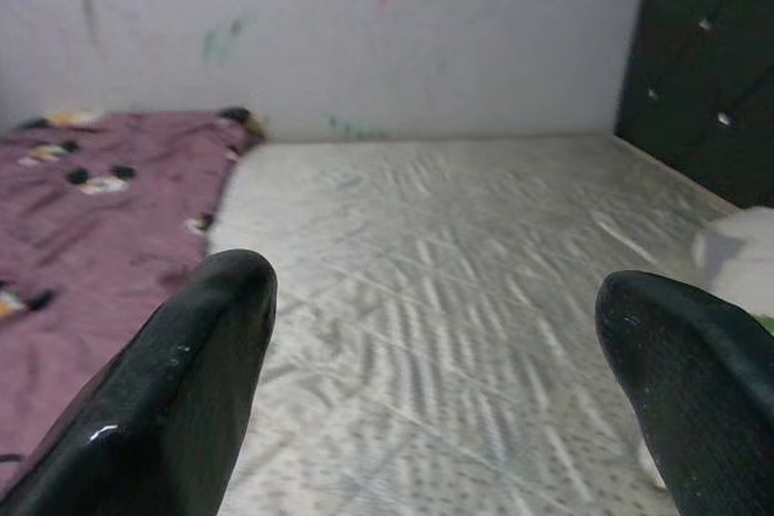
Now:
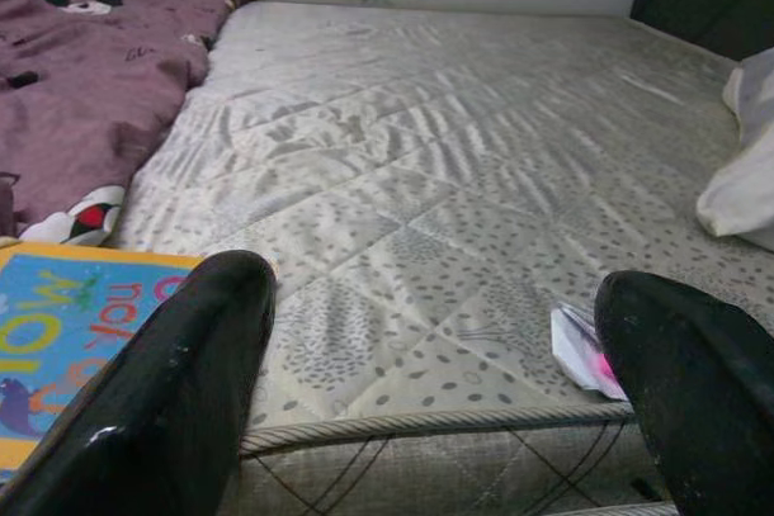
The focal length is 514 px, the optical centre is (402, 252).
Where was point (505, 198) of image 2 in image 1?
[463, 439]
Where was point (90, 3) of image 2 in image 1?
[106, 180]
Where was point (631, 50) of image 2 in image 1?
[611, 182]
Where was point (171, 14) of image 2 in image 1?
[178, 184]
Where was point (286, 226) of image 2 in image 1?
[256, 498]
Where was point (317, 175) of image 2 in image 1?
[293, 416]
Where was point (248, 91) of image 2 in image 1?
hidden
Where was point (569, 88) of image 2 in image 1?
[543, 251]
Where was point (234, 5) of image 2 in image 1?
[237, 156]
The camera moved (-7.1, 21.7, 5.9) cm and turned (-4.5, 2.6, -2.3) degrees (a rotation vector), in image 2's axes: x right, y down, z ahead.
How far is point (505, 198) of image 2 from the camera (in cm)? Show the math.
Same point in image 1: (463, 439)
Lens distortion: small
Without the rotation = (463, 439) rotated by (4.5, -2.6, 2.3) degrees = (432, 396)
Parallax in y = 396 - 198 = 198 px
Pixels from centre = 396 - 252 = 144 px
Depth = (focal length * move down - pixels from centre * move ahead) / parallax = (514 * 21.7 - 144 * 5.9) / 198 = (11153.8 - 849.6) / 198 = 10304.2 / 198 = 52.0 cm
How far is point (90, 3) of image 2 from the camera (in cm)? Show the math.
Same point in image 1: (106, 180)
Lens distortion: small
Without the rotation = (106, 180) rotated by (4.5, -2.6, 2.3) degrees = (73, 123)
Parallax in y = 123 - 3 = 120 px
Pixels from centre = 123 - 252 = -129 px
Depth = (focal length * move down - pixels from centre * move ahead) / parallax = (514 * 21.7 - (-129) * 5.9) / 120 = (11153.8 - (-761.1)) / 120 = 11914.9 / 120 = 99.3 cm
